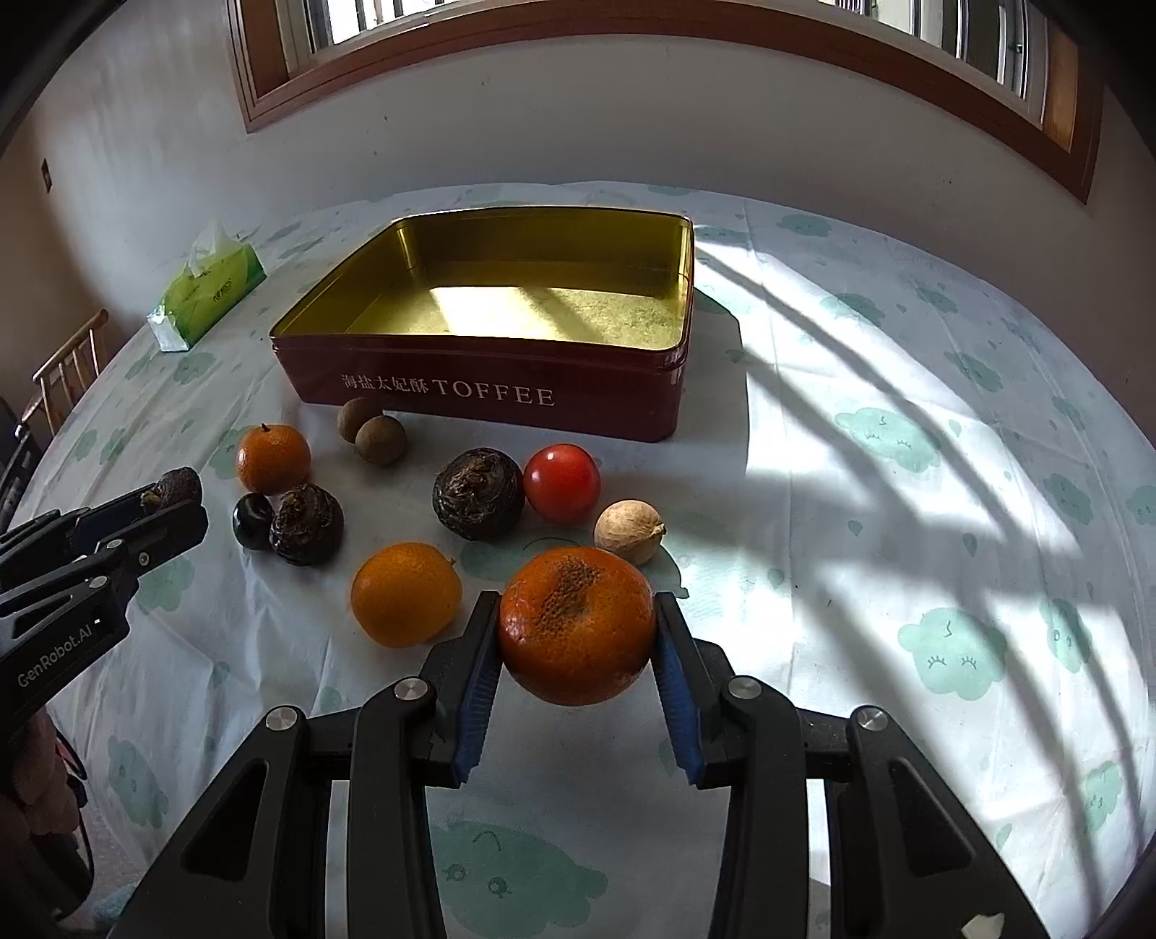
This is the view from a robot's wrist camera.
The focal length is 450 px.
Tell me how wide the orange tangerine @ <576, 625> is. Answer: ~3.7 cm.
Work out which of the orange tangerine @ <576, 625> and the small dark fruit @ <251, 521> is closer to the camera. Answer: The orange tangerine.
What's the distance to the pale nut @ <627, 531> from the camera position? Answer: ~15.5 cm.
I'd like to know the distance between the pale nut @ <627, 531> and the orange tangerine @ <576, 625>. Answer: ~6.4 cm.
